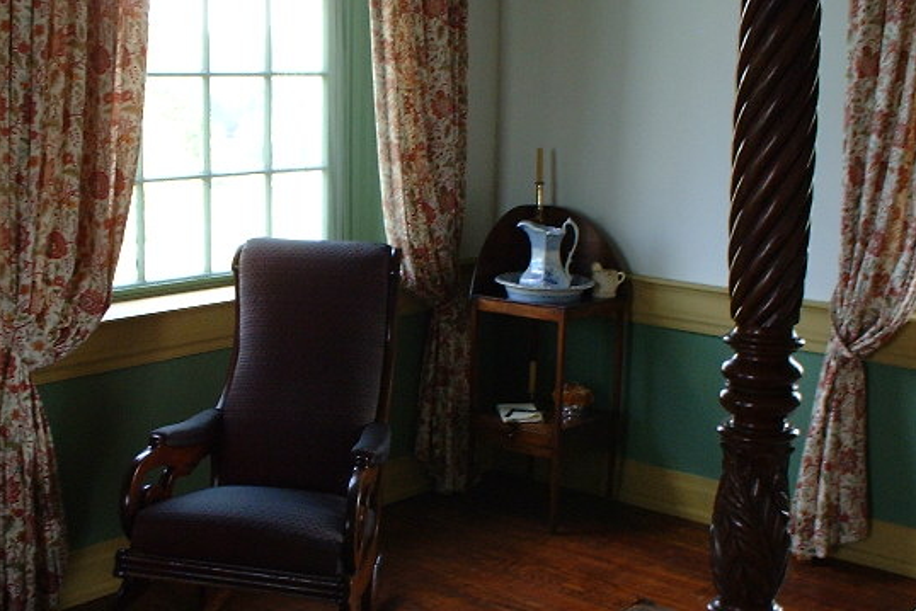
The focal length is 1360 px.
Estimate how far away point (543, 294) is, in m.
4.812
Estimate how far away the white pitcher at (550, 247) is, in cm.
484.0
